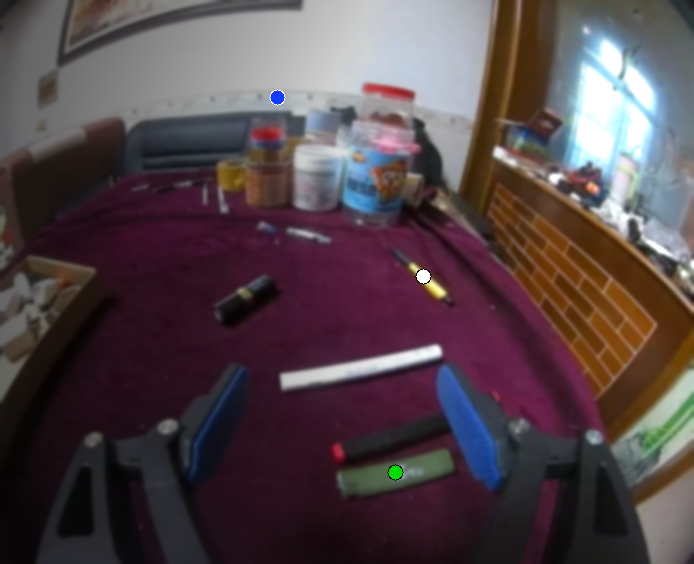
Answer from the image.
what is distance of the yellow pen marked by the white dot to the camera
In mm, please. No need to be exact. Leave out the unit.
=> 350
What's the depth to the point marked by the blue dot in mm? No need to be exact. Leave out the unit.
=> 1382
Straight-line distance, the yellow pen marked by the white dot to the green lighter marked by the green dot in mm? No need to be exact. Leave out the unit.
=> 243
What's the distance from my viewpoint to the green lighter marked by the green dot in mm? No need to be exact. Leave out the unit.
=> 153
